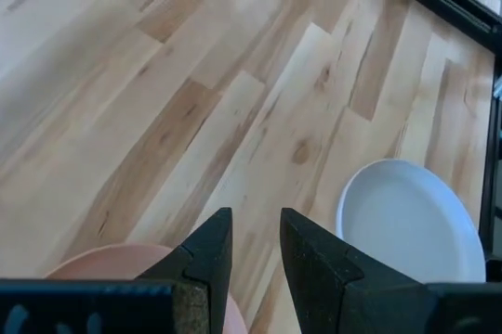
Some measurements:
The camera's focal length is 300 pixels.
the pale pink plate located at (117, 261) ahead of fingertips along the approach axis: 0.11 m.
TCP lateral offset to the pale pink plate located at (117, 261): Left 0.11 m.
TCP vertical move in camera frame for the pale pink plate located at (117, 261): Down.
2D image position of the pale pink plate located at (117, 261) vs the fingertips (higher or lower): Lower.
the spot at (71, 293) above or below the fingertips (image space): Below.
